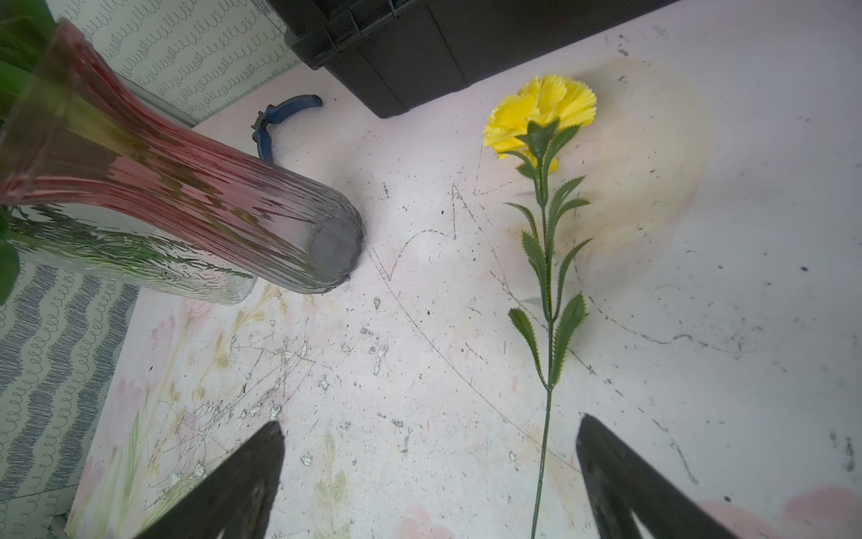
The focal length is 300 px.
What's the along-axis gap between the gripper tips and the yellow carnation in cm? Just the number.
15.0
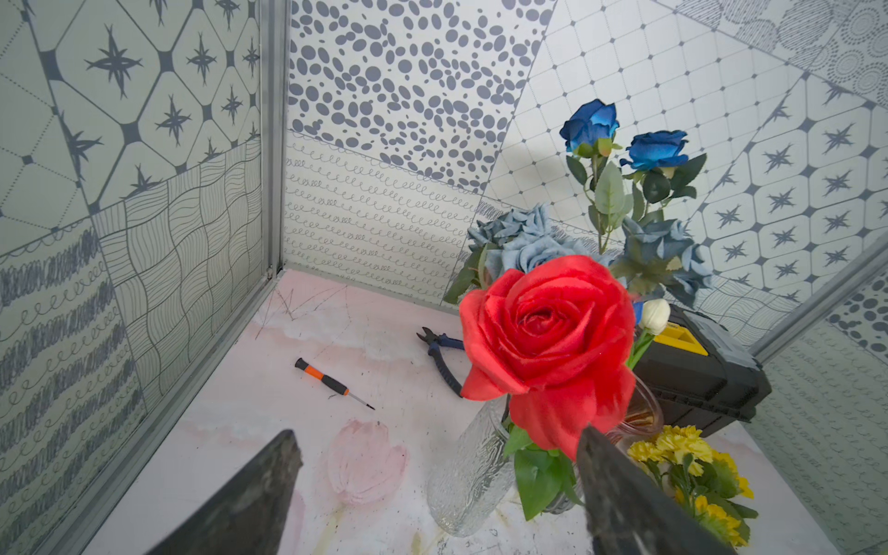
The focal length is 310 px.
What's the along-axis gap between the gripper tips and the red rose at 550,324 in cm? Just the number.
5.4
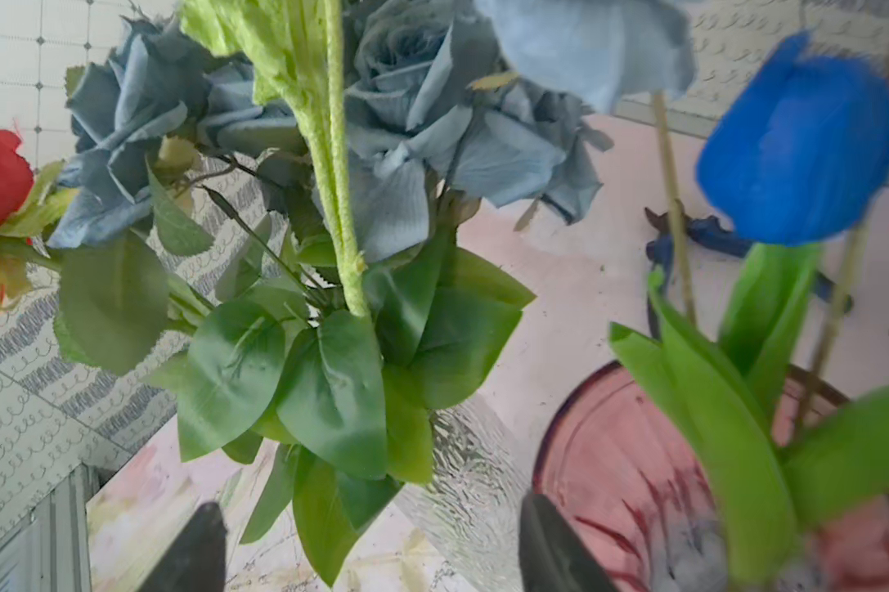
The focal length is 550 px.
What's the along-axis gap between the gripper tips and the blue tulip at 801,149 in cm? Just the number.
5.2
